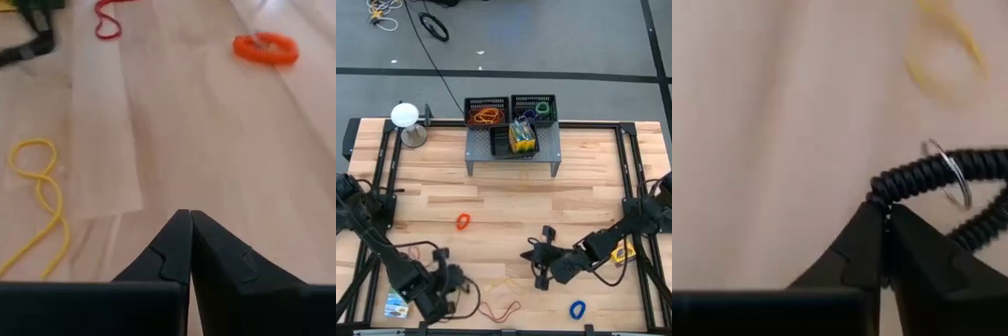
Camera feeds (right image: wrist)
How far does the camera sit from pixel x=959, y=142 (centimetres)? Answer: About 14.9 cm from the camera.
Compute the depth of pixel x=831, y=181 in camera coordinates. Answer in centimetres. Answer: Its depth is about 15.0 cm.
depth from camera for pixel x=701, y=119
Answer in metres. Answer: I'd estimate 0.161 m.
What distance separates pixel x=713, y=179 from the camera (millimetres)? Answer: I'd say 155 mm.
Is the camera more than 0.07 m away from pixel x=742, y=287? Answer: yes
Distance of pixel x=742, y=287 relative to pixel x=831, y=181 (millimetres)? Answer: I'd say 55 mm.
